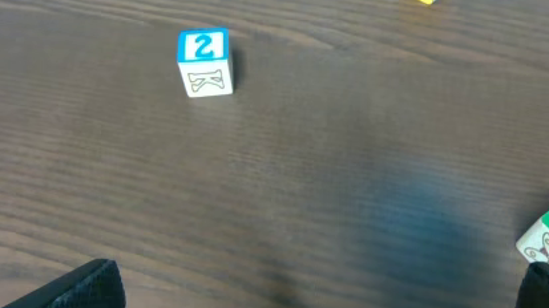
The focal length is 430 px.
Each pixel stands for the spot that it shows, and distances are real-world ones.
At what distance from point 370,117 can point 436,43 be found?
8.9 cm

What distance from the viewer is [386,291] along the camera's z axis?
20.4cm

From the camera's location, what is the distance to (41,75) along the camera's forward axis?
299 mm

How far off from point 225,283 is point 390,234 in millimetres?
85

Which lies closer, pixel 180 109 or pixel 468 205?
pixel 468 205

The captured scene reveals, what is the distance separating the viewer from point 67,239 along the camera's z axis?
23.0 cm

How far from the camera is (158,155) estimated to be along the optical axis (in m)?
0.256

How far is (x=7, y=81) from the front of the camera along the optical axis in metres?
0.297

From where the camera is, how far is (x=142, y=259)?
0.725 feet

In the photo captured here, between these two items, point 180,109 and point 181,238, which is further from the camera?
point 180,109

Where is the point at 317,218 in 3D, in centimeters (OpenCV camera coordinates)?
(2.3, 3.4, 22.8)

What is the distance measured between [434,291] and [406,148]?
3.29 inches

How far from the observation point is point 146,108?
10.91 inches

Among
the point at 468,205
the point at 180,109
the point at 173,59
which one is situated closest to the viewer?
the point at 468,205

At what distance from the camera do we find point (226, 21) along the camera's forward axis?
322 mm

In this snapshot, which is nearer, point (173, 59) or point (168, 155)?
point (168, 155)

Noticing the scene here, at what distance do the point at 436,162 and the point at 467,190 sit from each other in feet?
0.076

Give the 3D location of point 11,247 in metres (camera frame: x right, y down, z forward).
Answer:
(-0.130, 0.046, 0.230)

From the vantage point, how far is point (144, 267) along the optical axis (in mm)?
219

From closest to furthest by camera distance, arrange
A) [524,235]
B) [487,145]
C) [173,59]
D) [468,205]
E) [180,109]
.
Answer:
[524,235]
[468,205]
[487,145]
[180,109]
[173,59]

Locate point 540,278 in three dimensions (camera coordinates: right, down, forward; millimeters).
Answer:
(54, 25, 84)

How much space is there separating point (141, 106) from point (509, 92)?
9.39 inches

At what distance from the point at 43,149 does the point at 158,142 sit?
6.6 cm
